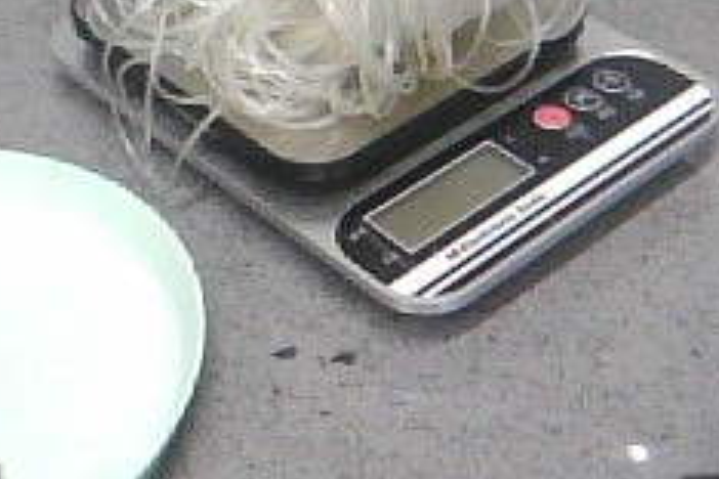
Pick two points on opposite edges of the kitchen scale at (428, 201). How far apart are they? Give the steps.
True span ≈ 14.9 cm
Edges: (262, 215), (716, 124)
Span in the image = √((716 - 262)² + (215 - 124)²) = 463 px
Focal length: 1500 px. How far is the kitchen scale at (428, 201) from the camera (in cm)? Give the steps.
Depth = focal length · true span / span in the image = 1500 · 14.9 / 463 = 48.3 cm
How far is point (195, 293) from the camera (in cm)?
42.9
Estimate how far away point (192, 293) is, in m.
0.43
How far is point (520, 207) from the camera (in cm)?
45.2
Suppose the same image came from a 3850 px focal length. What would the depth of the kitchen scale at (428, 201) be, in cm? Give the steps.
Depth = focal length · true span / span in the image = 3850 · 14.9 / 463 = 123.9 cm
